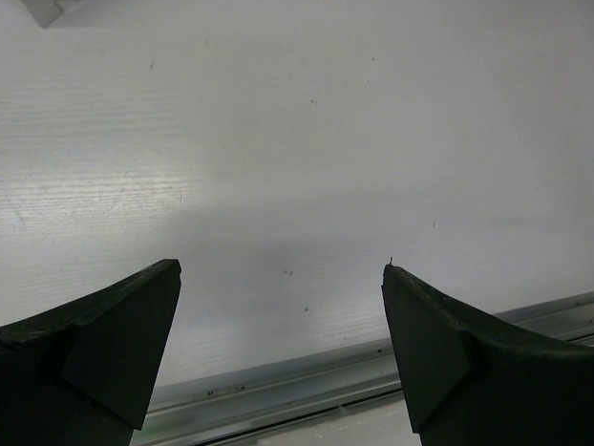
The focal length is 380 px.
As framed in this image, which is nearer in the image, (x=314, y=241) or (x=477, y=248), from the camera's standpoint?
(x=314, y=241)

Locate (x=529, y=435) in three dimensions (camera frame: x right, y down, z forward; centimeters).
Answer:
(3.8, 3.5, 6.0)

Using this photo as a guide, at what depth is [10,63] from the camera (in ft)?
0.917

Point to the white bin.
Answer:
(51, 8)

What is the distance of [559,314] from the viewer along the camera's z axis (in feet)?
1.496

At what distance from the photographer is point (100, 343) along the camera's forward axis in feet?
0.295

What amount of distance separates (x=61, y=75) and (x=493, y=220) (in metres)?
0.437

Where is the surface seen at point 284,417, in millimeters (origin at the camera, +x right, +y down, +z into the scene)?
(-12, 187, 354)

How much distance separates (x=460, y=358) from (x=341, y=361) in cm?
31.1

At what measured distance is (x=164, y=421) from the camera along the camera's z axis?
12.65 inches

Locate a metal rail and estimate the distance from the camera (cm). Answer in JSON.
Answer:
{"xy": [323, 383], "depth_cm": 36.5}

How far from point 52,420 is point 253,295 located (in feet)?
0.883

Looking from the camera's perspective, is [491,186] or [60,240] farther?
[491,186]

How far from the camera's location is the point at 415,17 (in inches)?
15.03

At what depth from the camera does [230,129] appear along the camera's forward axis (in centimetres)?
33.0

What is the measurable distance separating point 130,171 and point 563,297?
50.5 centimetres

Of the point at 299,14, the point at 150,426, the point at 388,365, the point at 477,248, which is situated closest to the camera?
the point at 150,426

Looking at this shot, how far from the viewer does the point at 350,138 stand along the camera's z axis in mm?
363

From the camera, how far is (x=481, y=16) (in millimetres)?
406
